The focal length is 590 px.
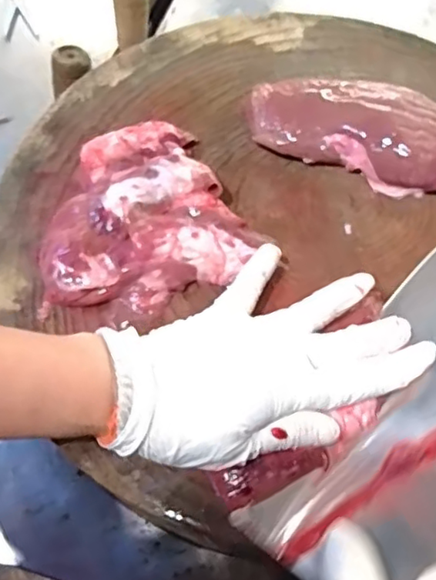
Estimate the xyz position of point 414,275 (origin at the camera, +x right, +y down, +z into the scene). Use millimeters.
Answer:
(126, -9, 372)

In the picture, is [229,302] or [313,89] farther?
[313,89]

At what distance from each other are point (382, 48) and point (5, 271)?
33.2cm

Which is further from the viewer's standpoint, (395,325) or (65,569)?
(65,569)

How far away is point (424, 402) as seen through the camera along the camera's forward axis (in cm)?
32.5

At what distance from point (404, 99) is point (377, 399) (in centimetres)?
21.3

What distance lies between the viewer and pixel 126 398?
280mm

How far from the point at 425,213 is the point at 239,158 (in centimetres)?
13.7

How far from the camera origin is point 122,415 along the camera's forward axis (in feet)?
0.92

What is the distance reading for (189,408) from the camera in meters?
0.29

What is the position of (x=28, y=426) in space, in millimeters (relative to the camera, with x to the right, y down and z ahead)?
(-86, 63, 273)

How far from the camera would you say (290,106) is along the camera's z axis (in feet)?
1.38

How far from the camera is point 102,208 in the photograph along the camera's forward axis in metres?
0.38

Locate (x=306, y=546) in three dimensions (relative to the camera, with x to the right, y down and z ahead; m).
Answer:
(0.045, 0.132, 0.292)

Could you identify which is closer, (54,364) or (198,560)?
(54,364)

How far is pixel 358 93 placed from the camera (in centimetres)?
42.0

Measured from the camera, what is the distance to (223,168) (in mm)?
432

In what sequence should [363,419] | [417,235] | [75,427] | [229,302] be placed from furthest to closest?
[417,235] → [229,302] → [363,419] → [75,427]

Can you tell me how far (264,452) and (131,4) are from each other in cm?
46.7

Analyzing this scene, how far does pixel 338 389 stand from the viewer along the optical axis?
31.3 centimetres

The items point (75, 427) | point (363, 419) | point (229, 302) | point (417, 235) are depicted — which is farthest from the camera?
point (417, 235)

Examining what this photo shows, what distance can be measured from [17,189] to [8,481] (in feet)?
0.69

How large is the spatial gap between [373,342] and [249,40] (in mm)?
283
